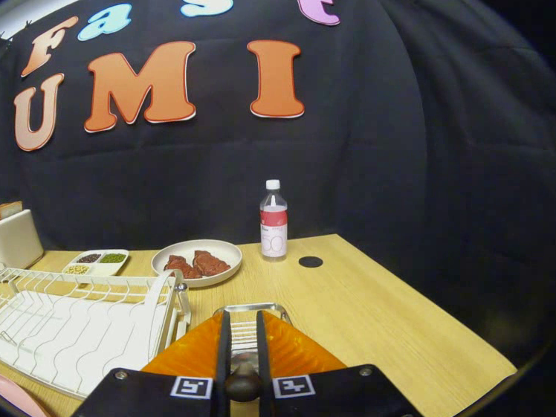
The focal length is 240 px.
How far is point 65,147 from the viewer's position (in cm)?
50.8

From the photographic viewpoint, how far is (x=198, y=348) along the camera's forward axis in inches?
3.72

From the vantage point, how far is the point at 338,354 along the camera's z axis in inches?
9.36

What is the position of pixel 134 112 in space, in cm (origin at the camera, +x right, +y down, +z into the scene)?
(-38.3, -31.2, 53.9)

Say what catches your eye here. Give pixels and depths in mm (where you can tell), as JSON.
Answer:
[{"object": "dish rack", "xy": [70, 330], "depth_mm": 216}, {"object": "dark spoon handle", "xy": [244, 382]}, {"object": "metal basket", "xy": [250, 319]}, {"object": "pink plate", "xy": [11, 392]}]

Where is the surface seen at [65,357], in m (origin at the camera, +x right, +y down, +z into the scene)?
(-0.268, 0.231, 0.162)

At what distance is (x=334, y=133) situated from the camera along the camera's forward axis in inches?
26.69

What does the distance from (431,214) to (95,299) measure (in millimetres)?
937

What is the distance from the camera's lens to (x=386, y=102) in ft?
2.115

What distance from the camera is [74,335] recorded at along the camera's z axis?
209mm

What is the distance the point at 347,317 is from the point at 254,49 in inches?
30.16

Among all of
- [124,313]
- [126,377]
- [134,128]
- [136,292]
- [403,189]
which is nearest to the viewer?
[126,377]

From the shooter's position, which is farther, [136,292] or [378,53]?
[378,53]

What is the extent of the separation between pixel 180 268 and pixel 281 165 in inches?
16.14

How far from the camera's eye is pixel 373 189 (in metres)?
0.721

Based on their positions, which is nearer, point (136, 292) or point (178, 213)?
point (136, 292)

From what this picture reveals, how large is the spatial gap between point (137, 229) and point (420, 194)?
90.7cm

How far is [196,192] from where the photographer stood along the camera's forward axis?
638mm
